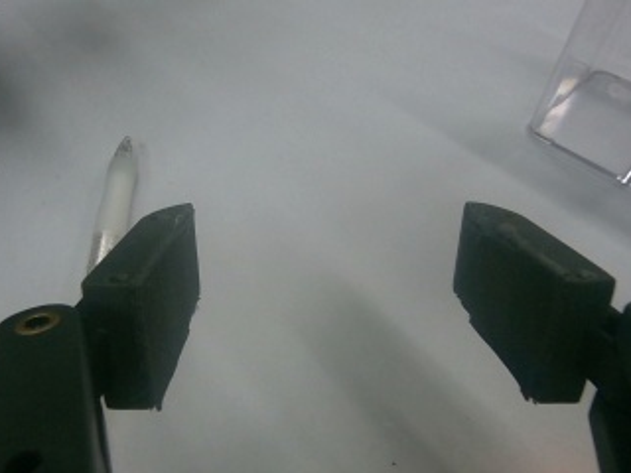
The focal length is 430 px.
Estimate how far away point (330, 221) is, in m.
0.165
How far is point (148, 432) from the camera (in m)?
0.128
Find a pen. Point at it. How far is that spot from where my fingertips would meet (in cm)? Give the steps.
Where the fingertips would meet: at (331, 261), depth ≈ 11.2 cm
Pen: at (117, 198), depth ≈ 17.5 cm
Forward = object depth - fingertip depth = 17.5 - 11.2 = 6.3 cm
Right of the fingertips ≈ -8.2 cm
Down from the fingertips ≈ -2.2 cm
Straight-line distance = √(forward² + right² + down²) = √(6.3² + (-8.2)² + (-2.2)²) = 10.6 cm
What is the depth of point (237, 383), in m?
0.134
